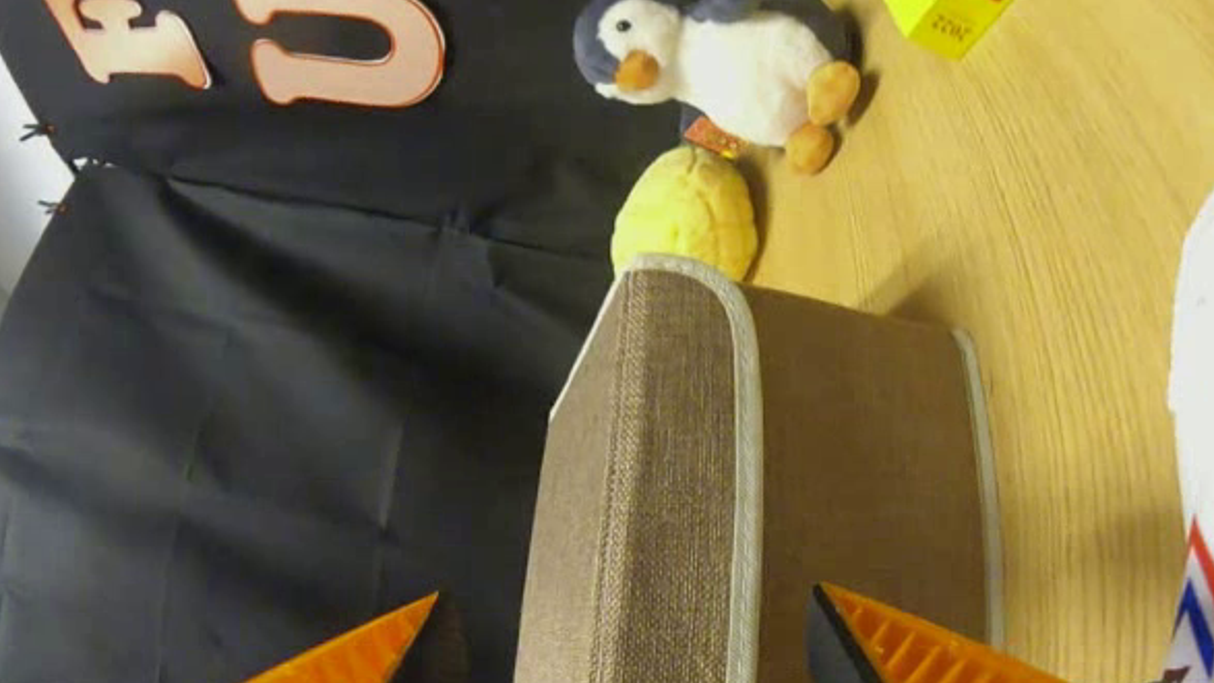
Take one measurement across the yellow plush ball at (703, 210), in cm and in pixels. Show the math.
Physical size ≈ 12.2 cm
Edge pixels: (623, 206), (757, 213)
Size in the image = √((757 - 623)² + (213 - 206)²) = 134 px
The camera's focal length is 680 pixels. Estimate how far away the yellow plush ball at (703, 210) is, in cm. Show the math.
Depth = focal length · physical size / size in the image = 680 · 12.2 / 134 = 61.9 cm
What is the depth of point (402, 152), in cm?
106.3
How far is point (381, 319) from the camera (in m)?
1.159
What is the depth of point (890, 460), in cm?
25.7
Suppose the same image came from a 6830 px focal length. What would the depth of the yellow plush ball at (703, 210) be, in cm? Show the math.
Depth = focal length · physical size / size in the image = 6830 · 12.2 / 134 = 621.8 cm
